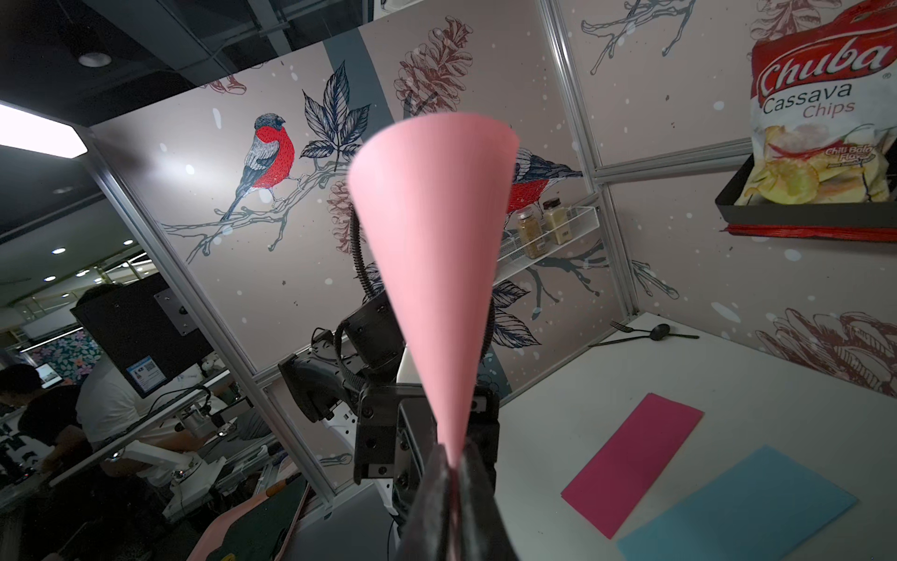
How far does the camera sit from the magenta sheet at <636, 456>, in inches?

I'd say 23.4 inches.

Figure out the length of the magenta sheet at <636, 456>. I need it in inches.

around 11.6 inches

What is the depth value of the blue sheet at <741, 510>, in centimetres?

Approximately 46.4 centimetres.

